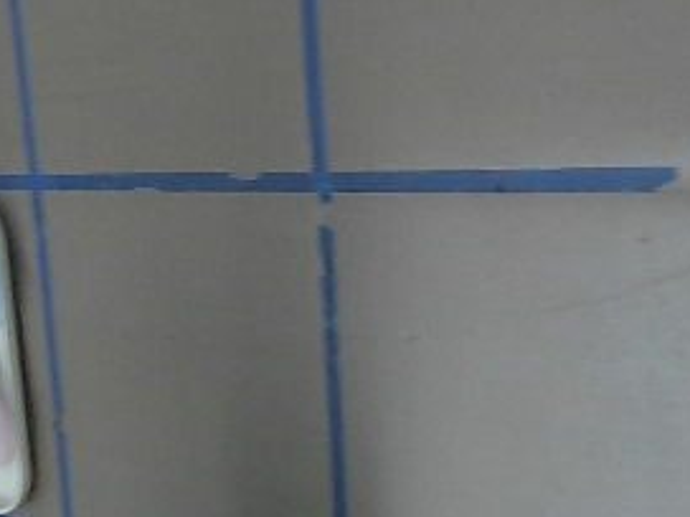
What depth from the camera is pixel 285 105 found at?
591 millimetres

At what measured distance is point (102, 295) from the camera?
27.88 inches

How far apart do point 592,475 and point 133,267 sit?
0.309 meters

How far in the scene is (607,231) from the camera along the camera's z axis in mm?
482

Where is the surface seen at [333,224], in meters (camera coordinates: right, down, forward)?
(-0.006, -0.017, 0.580)

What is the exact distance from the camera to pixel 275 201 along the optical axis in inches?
23.79

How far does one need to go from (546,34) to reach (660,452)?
0.179 meters

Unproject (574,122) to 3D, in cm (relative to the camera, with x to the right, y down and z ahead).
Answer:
(9.4, -5.5, 48.7)

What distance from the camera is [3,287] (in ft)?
2.519

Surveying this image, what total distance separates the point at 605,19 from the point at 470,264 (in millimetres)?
122

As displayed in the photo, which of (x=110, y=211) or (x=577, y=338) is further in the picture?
(x=110, y=211)

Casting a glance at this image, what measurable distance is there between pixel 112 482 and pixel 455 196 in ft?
1.068

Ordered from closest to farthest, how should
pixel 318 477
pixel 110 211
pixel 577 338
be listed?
pixel 577 338
pixel 318 477
pixel 110 211

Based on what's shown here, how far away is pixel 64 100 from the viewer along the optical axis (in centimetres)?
70.7

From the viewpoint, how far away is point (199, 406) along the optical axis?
0.665 metres

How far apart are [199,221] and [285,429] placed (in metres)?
0.123

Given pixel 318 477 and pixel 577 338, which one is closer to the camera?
pixel 577 338

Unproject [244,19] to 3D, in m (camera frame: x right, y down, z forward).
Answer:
(-0.050, -0.120, 0.603)

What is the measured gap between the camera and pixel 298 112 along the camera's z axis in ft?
1.926

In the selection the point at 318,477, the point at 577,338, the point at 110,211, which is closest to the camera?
the point at 577,338

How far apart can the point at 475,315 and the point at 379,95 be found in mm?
112

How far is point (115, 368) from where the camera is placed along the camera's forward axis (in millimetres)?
711
